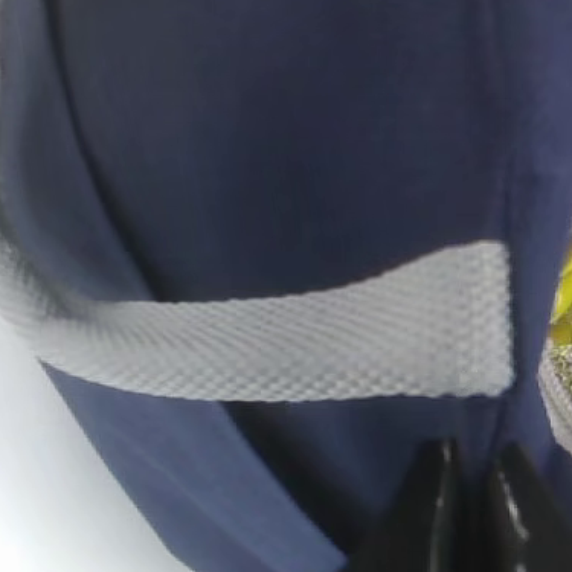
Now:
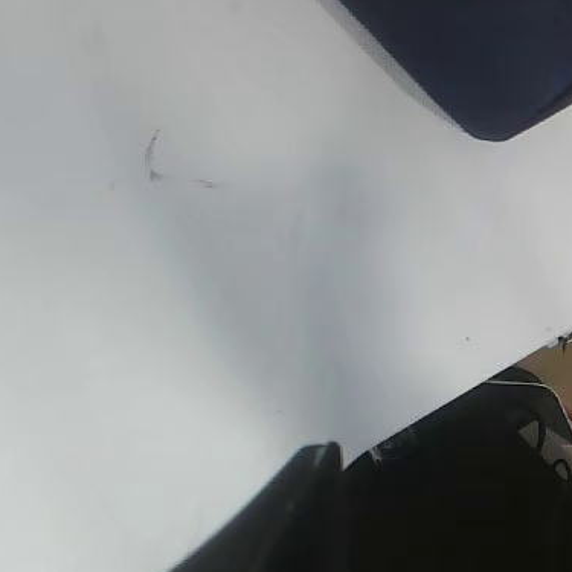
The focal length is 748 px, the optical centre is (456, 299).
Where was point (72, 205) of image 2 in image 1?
[116, 478]
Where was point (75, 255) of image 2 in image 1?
[112, 539]
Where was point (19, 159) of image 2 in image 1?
[61, 427]
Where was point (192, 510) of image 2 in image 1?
out of view
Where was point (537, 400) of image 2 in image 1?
out of view
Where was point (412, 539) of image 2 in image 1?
out of view
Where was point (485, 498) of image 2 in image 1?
out of view
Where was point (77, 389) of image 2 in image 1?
out of view
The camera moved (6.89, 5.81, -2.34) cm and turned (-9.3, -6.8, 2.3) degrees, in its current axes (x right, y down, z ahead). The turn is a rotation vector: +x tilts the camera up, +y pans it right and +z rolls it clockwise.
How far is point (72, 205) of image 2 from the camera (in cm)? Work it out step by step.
In image 1: (116, 478)
Lens distortion: small
With the camera's turn undone = (116, 478) rotated by (9.3, 6.8, -2.3) degrees = (230, 359)
Shift in x = 230 − 72 = 158 px
Pixels from centre = 230 − 456 = -226 px
Depth = (focal length × move right − pixels from centre × move ahead) / shift = (748 × 6.89 − (-226) × (-2.34)) / 158 = (5153.72 − 528.84) / 158 = 4624.88 / 158 = 29.3 cm
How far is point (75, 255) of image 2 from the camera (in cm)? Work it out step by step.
In image 1: (112, 539)
Lens distortion: small
With the camera's turn undone = (112, 539) rotated by (9.3, 6.8, -2.3) degrees = (232, 414)
Shift in y = 414 − 255 = 159 px
Pixels from centre = 414 − 299 = 115 px
Depth = (focal length × move down − pixels from centre × move ahead) / shift = (748 × 5.81 − 115 × (-2.34)) / 159 = (4345.88 − (-269.1)) / 159 = 4614.98 / 159 = 29.0 cm
